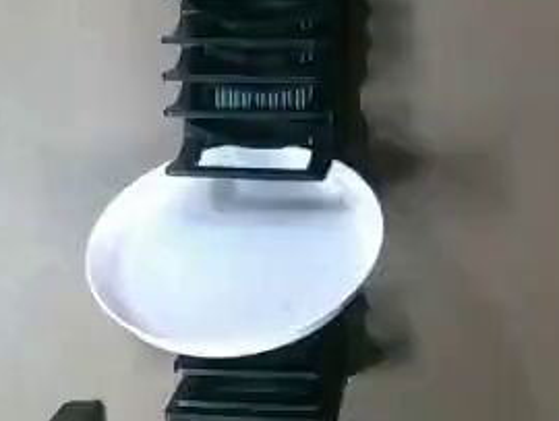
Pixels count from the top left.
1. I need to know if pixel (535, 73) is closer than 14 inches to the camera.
no
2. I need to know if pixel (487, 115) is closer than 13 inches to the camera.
no
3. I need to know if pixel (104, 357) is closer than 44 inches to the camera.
yes
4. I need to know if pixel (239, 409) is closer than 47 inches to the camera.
yes
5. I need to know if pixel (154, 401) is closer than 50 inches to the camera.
yes
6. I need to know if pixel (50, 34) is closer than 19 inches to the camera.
no
